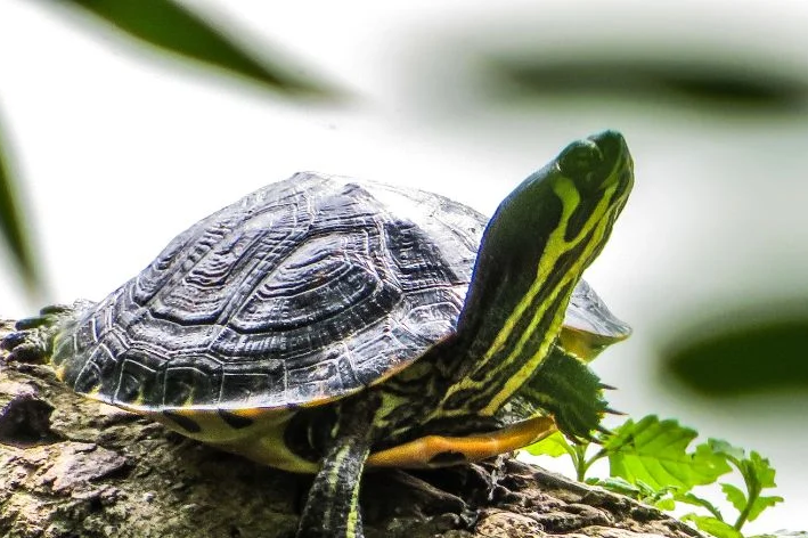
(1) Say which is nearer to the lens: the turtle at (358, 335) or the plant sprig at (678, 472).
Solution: The turtle
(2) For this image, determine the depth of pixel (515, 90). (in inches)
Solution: 10.4 inches
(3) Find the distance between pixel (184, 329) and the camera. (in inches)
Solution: 16.1 inches
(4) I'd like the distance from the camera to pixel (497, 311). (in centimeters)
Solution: 38.3 centimeters
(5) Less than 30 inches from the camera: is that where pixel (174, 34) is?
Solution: Yes
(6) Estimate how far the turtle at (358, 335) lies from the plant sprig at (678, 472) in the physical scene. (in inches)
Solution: 5.2 inches
